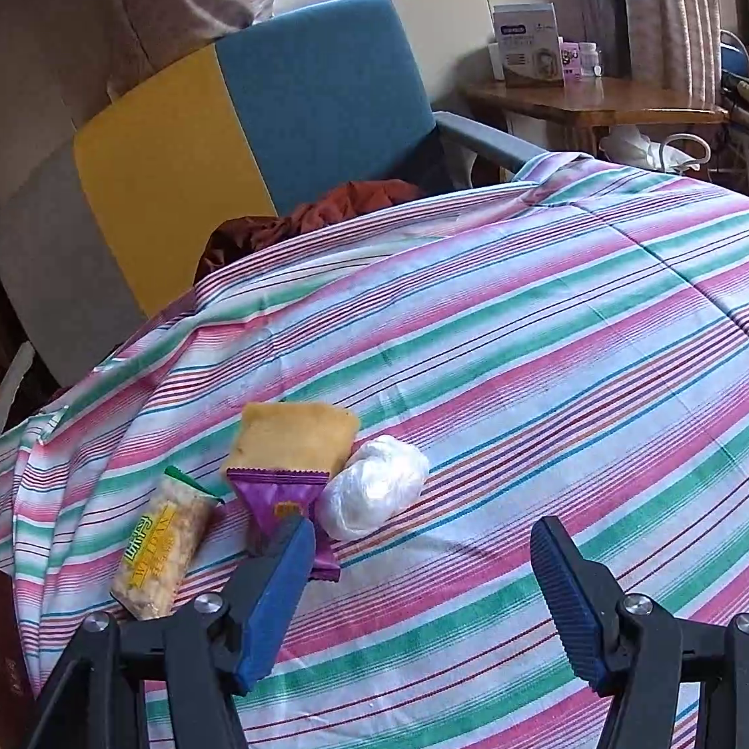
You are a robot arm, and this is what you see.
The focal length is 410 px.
Is it true that the green-edged rice cracker pack located at (x=164, y=554) is anywhere but the left half of the image? Format: JSON
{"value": "no"}

Suppose a coordinate system puts the green-edged rice cracker pack located at (x=164, y=554) at a higher x than the purple-wrapped yellow cake located at (x=290, y=454). Toward which image side, left or right, does x increase? Format: JSON
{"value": "left"}

